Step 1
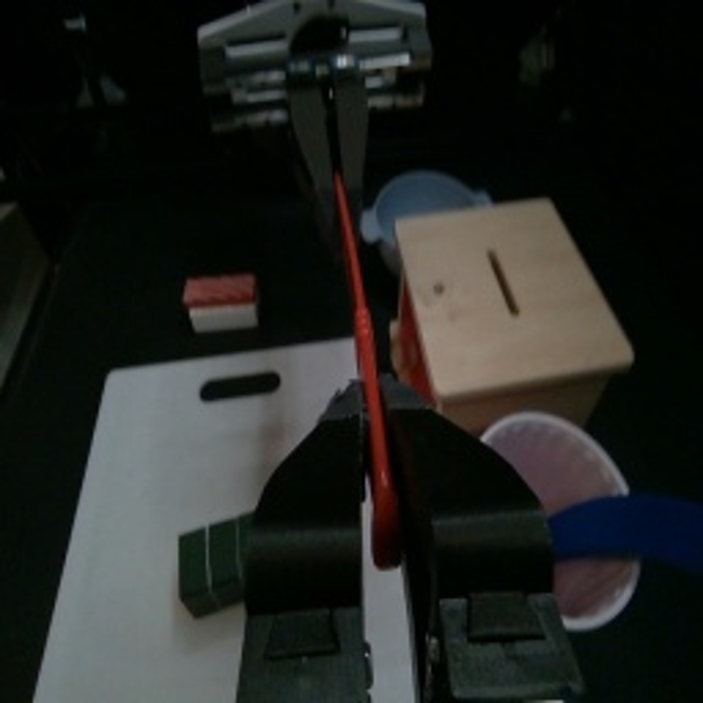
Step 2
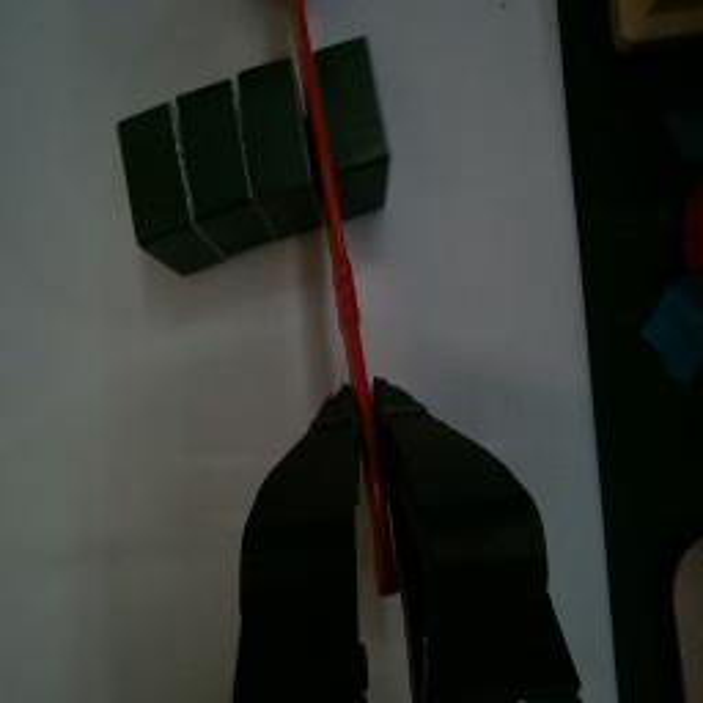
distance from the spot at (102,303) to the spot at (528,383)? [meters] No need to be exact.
0.17
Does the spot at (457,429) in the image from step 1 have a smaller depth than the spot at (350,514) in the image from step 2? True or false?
false
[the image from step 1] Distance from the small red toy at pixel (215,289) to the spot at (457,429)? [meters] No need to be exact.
0.36
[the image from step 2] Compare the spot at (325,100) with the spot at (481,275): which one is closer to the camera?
spot at (325,100)
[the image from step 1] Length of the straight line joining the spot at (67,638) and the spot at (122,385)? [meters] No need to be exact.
0.16
